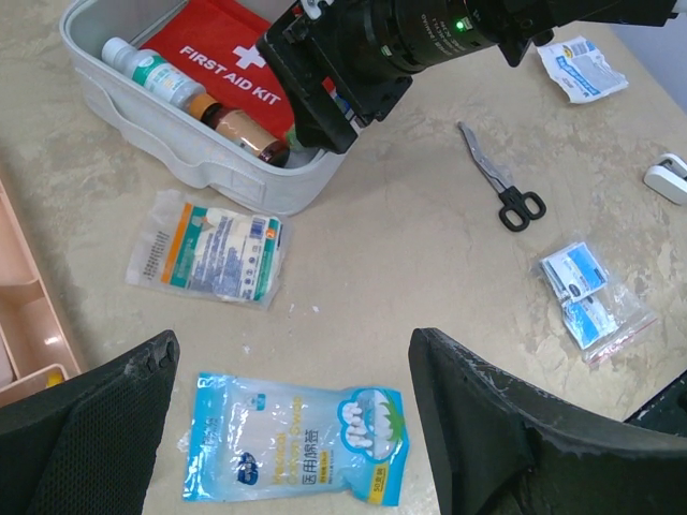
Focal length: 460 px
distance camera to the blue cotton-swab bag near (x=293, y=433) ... 359 millimetres
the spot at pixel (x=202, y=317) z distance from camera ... 390 millimetres
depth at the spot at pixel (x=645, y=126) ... 638 millimetres
